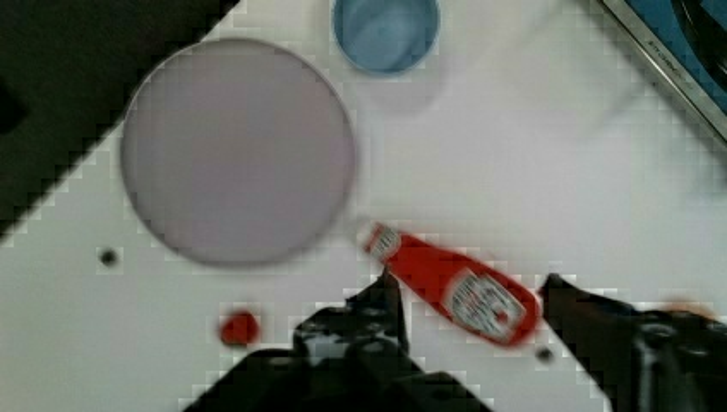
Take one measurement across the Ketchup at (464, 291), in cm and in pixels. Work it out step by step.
Real span ~ 19.1 cm
Edges: (365, 242), (535, 327)
Apparent span = sqrt((535 - 365)**2 + (327 - 242)**2) = 190 px
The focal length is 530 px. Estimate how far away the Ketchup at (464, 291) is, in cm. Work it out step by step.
Depth = focal length * real span / apparent span = 530 * 19.1 / 190 = 53.3 cm
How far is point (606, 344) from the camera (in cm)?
14.0
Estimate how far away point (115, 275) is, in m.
0.567
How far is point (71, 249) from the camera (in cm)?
56.8
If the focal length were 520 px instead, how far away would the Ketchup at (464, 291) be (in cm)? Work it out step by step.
Depth = focal length * real span / apparent span = 520 * 19.1 / 190 = 52.3 cm
